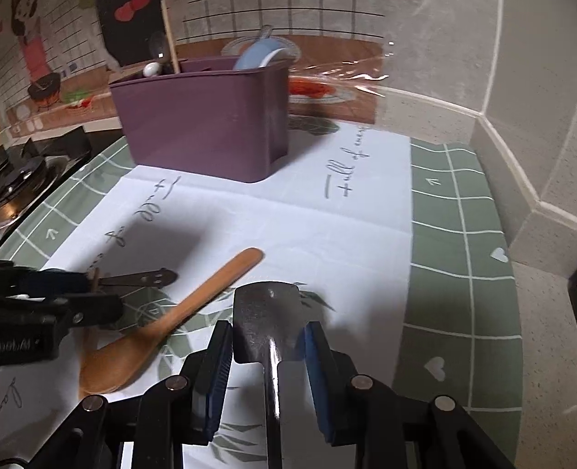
Which is further into the scene, the metal spatula near (x=267, y=317) or the surface at (x=133, y=112)? Reply in plain English.
The surface at (x=133, y=112) lies farther out.
If you stretched a string from the green-and-white mat near (x=453, y=230) straight to the metal spatula near (x=267, y=317), how long would it be? Reply in plain English.
It comes to 174 mm.
the depth at the wooden spoon near (x=173, y=317)? Reply in plain English.
Looks like 156 mm.
How far from the camera would you say the surface at (x=393, y=403) is? Reply in plain English.
Somewhere near 65 mm.
For my depth test, please say which of the surface at (x=475, y=351) and the green-and-white mat near (x=453, y=230) is the farther object. Reply in plain English.
The green-and-white mat near (x=453, y=230) is the more distant one.
What's the range from the camera to the surface at (x=107, y=263)? Reply in plain English.
The depth is 194 mm.
Is the surface at (x=215, y=274) located more distant from the camera compared to the surface at (x=452, y=87)?
no
Need depth of the surface at (x=75, y=122) from the camera. Reply in plain English.
491 mm from the camera.
